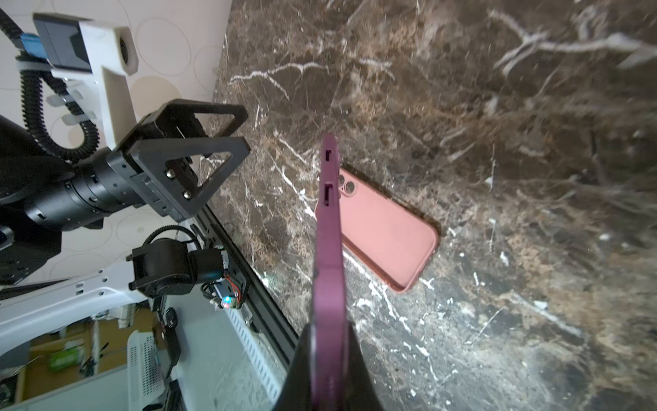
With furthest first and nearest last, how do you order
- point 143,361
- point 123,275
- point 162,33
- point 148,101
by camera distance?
point 143,361, point 148,101, point 162,33, point 123,275

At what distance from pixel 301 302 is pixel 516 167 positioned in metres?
0.296

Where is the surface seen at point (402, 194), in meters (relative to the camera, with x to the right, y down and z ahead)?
(0.077, -0.010, 0.241)

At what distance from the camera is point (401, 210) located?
23.9 cm

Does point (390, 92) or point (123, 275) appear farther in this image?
point (123, 275)

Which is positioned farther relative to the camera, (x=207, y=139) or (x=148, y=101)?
(x=148, y=101)

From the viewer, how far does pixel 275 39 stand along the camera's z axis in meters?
0.398

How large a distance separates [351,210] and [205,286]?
0.403 metres

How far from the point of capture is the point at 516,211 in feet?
0.590

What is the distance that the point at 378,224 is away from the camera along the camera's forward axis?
257 mm

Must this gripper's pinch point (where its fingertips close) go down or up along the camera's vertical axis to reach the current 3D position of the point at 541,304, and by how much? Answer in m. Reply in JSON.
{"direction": "down", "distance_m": 0.019}

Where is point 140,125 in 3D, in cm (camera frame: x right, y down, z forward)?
(-17.8, -6.9, 21.6)

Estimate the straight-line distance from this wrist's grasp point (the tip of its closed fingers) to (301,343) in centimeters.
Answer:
1.8

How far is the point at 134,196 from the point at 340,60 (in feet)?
0.904

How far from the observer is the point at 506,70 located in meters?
0.186

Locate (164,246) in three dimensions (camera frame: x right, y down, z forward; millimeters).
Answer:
(-280, 67, 390)

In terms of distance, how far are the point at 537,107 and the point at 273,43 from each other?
0.392 metres

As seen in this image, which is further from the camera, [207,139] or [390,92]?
[390,92]

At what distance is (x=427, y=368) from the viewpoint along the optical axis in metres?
0.221

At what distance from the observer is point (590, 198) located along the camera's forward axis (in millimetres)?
155

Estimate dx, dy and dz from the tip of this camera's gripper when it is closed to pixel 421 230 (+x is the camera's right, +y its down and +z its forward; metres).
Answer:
(0.092, -0.026, 0.131)

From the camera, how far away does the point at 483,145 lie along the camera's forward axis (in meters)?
0.195

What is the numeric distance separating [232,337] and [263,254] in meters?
0.196

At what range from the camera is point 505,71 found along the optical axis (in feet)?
0.612

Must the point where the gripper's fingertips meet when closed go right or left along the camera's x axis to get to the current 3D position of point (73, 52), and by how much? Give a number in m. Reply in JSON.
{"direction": "left", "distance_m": 0.179}

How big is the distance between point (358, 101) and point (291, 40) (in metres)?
0.183

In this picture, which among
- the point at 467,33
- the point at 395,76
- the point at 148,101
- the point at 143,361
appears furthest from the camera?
the point at 143,361
